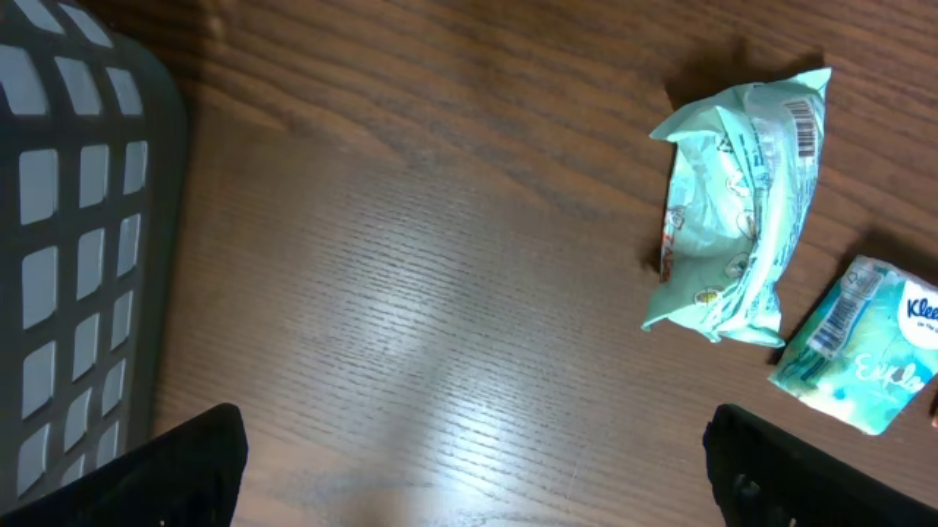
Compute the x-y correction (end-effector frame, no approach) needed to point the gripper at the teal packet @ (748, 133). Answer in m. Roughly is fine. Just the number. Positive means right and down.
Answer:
0.11, -0.04
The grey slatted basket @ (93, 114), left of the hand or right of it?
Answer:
left
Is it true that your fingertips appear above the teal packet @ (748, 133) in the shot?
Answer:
no
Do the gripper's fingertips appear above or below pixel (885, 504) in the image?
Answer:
above
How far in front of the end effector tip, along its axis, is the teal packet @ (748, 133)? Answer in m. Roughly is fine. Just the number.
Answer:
0.12
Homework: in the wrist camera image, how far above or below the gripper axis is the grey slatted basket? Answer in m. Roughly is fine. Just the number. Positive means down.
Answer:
-0.05
